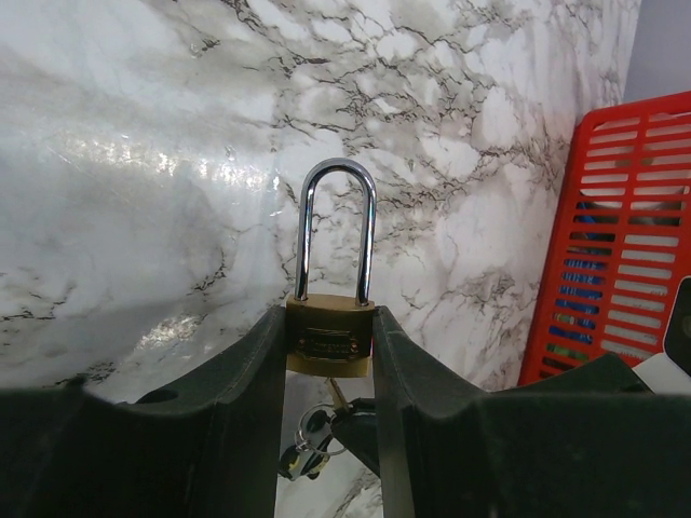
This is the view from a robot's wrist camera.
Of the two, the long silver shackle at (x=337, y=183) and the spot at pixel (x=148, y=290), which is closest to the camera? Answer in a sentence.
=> In the depth comparison of the long silver shackle at (x=337, y=183) and the spot at pixel (x=148, y=290), the closer one is the spot at pixel (x=148, y=290).
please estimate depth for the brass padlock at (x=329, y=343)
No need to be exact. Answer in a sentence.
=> The brass padlock at (x=329, y=343) lies at roughly 5 inches from the camera.
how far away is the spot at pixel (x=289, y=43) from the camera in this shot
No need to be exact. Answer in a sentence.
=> From the lens, the spot at pixel (x=289, y=43) is about 7 inches away.
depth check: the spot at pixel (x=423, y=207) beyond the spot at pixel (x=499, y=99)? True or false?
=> false
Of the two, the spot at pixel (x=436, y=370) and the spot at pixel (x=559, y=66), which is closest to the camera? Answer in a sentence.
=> Depth-wise, of the spot at pixel (x=436, y=370) and the spot at pixel (x=559, y=66), the nearer is the spot at pixel (x=436, y=370).
